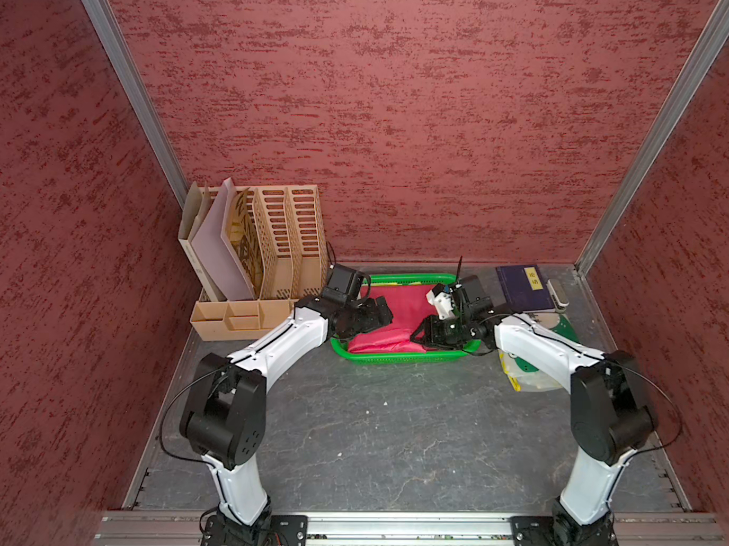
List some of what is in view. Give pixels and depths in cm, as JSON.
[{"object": "aluminium front rail", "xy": [695, 538], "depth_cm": 76.9}, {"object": "brown patterned book", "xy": [242, 233], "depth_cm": 102.7}, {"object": "lilac folder", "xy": [225, 277], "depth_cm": 98.8}]
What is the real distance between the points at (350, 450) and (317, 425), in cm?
10.1
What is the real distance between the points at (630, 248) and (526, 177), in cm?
34.6
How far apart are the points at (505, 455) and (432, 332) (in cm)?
33.1
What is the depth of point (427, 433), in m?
0.89
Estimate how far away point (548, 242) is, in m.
1.20
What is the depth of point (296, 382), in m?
0.97
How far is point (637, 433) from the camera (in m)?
0.50
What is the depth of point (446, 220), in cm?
113.8
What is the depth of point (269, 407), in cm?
93.1
